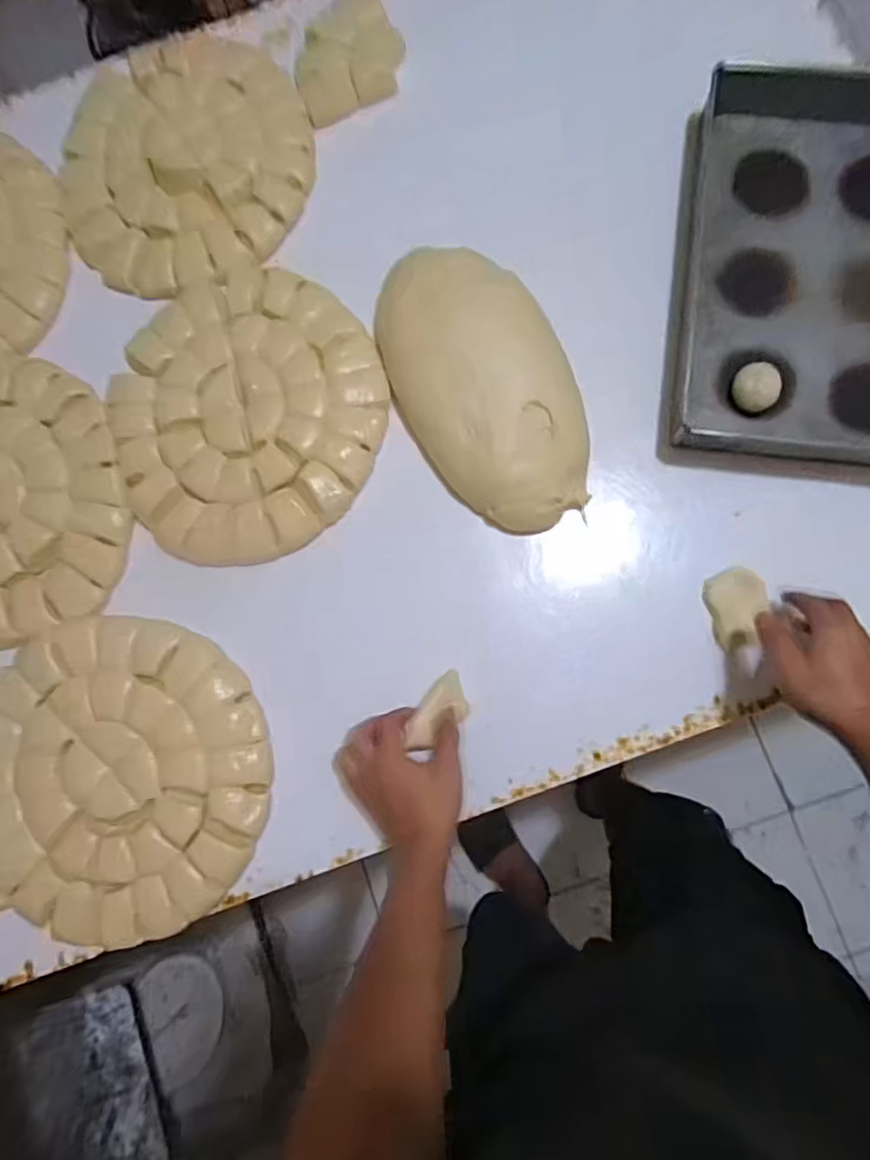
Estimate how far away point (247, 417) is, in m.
0.681
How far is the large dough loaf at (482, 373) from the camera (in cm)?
65.6
